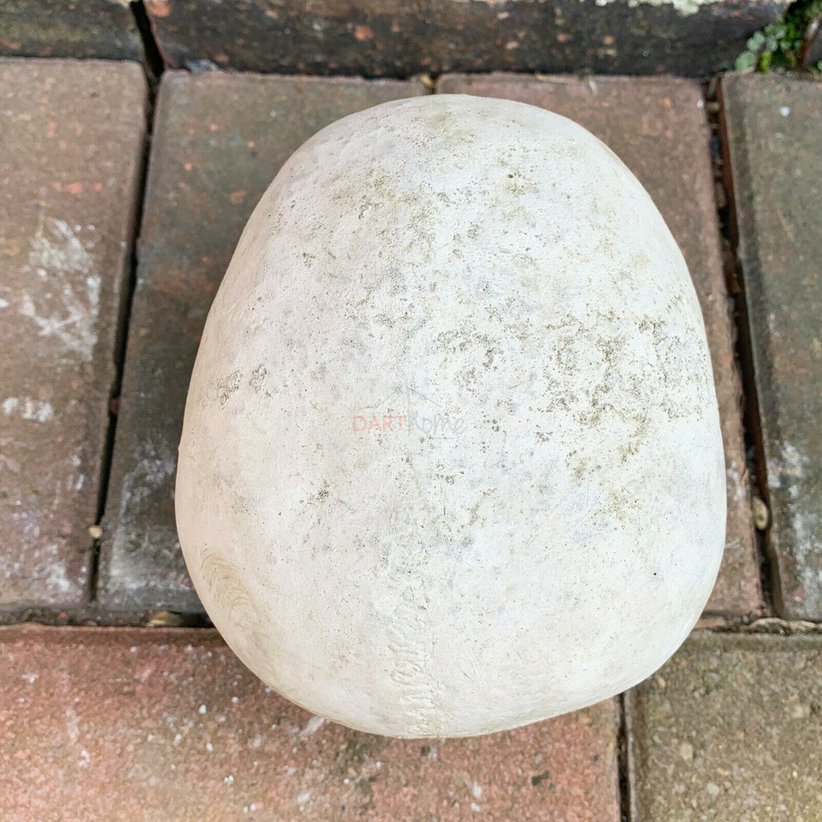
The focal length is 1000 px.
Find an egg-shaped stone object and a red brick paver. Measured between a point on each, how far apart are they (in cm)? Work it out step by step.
Egg-shaped stone object: pixel (452, 425), depth ≈ 26.5 cm
Red brick paver: pixel (186, 281), depth ≈ 37.1 cm
Difference in the image plane ≈ 10.8 cm
Depth difference = 37.1 - 26.5 = 10.6 cm
Total distance = sqrt(difference in the image plane^2 + depth difference^2) = sqrt(10.8^2 + 10.6^2) = 15.1 cm
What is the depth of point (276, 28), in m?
0.383
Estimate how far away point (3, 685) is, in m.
0.351
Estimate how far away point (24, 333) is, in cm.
36.6
